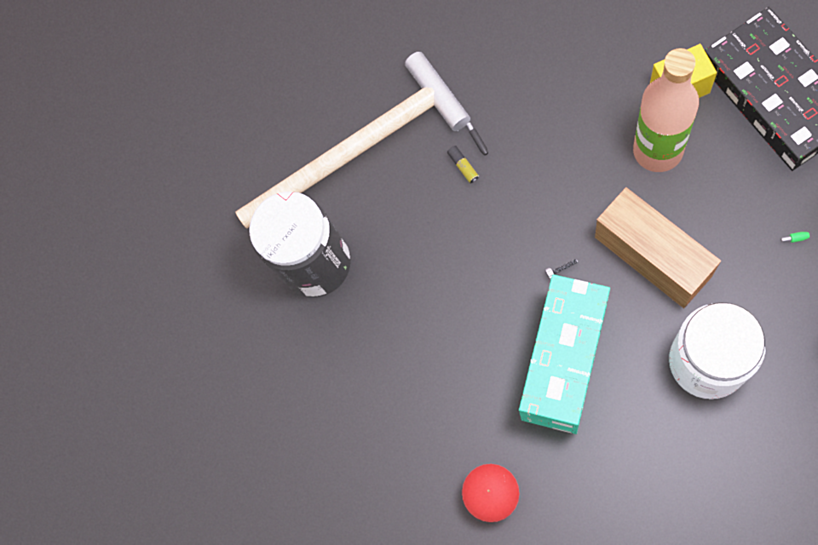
1. What distance separates the bottle seen at (667, 114) from the camera? Round it.
110 cm
2. What is the distance between the camera and the plug seen at (796, 237)? Round it.
119 cm
3. What's the depth of the battery seen at (463, 164) in this frame? Round it.
127 cm
4. How much distance separates the camera from the box seen at (564, 353)? Round it.
111 cm
5. Give the 3D distance separating the box seen at (564, 353) and the plug seen at (796, 237). Round it.
32 cm
